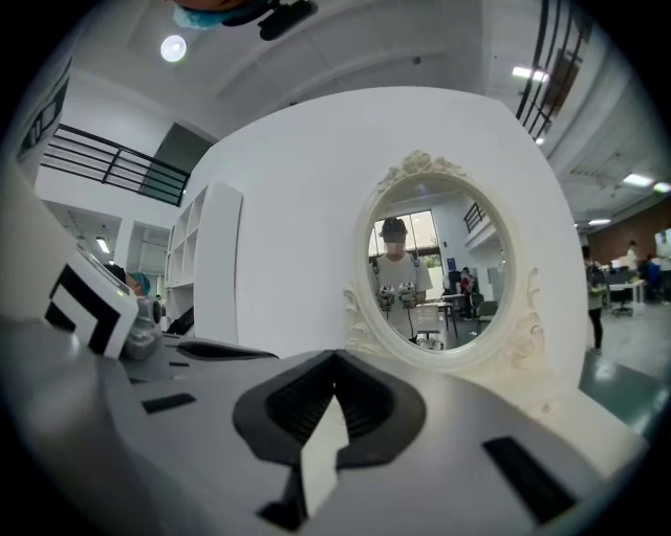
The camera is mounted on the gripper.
Farther one, the surface at (x=214, y=232) or the surface at (x=249, y=181)?
Answer:
The surface at (x=249, y=181).
How far does the camera sit from the surface at (x=255, y=169) (inches)? Roughly is fine.
Answer:
35 inches.
If I'm looking through this camera, how far away is the surface at (x=365, y=344) (inches)? Roughly is fine.
Answer:
19 inches.
